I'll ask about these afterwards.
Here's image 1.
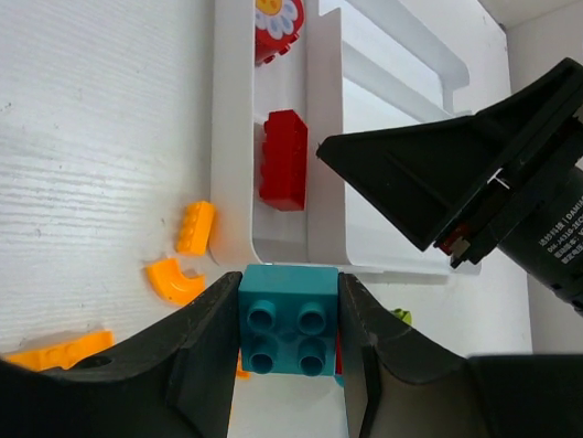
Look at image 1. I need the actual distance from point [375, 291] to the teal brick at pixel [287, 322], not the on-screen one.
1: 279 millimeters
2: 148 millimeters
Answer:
1: 279 millimeters
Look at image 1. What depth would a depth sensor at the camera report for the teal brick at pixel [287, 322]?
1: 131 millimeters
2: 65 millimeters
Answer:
1: 131 millimeters
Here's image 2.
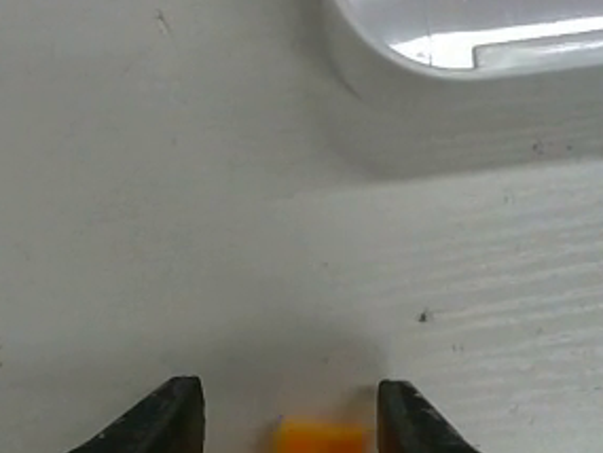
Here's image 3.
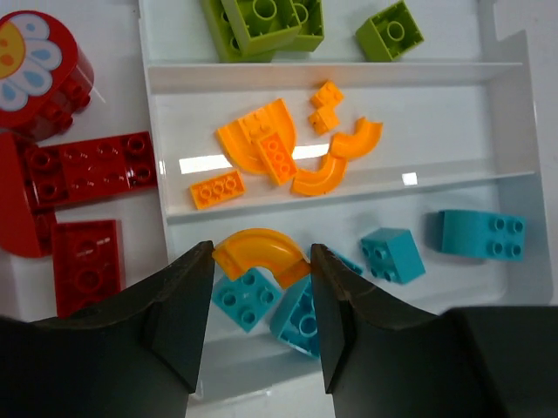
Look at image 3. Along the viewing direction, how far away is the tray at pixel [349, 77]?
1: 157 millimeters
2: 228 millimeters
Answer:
2: 228 millimeters
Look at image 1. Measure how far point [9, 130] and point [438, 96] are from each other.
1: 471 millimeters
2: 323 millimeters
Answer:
1: 471 millimeters
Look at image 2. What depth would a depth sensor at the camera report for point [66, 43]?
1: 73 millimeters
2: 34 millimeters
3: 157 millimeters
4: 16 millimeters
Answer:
3: 157 millimeters
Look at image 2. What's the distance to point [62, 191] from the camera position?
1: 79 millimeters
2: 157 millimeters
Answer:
2: 157 millimeters
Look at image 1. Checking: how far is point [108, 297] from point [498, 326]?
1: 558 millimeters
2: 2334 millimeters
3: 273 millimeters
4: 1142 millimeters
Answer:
1: 558 millimeters
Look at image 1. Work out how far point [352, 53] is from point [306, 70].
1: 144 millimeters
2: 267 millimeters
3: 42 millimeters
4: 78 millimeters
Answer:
3: 42 millimeters
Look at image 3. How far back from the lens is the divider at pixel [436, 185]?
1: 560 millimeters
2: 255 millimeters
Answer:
2: 255 millimeters
